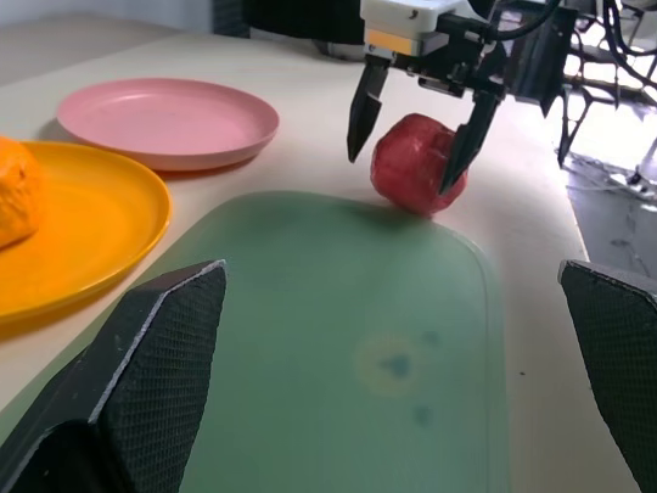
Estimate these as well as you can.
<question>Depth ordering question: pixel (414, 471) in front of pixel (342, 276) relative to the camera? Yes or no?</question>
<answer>Yes</answer>
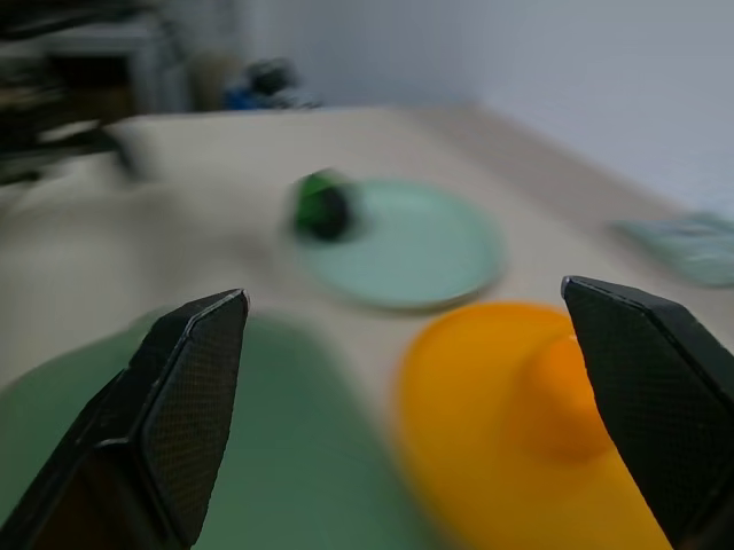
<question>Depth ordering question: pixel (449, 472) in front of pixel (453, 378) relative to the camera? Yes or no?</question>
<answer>Yes</answer>
